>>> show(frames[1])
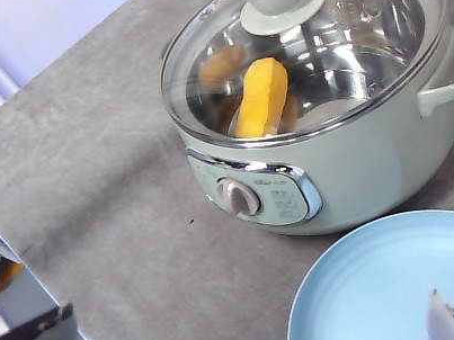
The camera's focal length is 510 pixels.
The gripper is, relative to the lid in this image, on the left.
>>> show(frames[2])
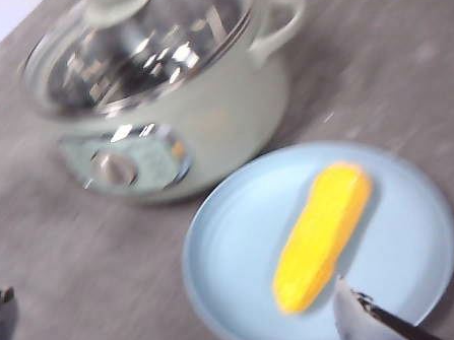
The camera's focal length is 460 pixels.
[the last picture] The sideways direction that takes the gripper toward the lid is left.
